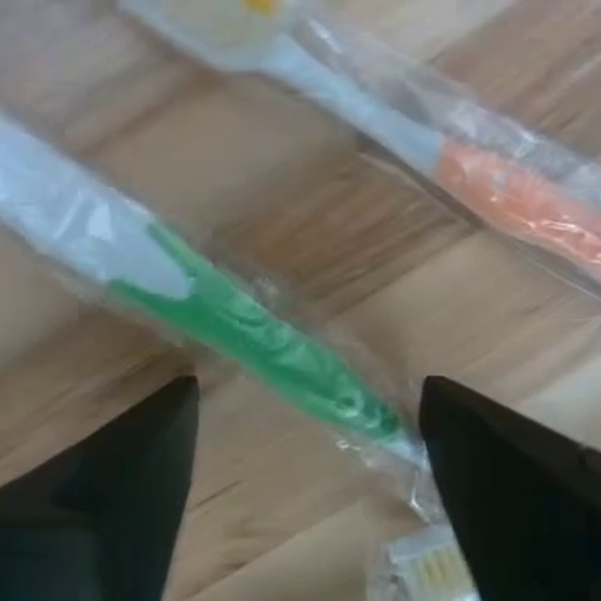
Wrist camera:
Would you need to subtract from the green toothbrush @ (x=82, y=222)'s x-coordinate to reach the centre's x?
1) no
2) yes
Answer: 1
Always grabbing the rightmost remaining item in view, which of the orange-and-white toothbrush @ (x=234, y=32) or the green toothbrush @ (x=82, y=222) gets picked second?
1) the green toothbrush
2) the orange-and-white toothbrush
Answer: 1
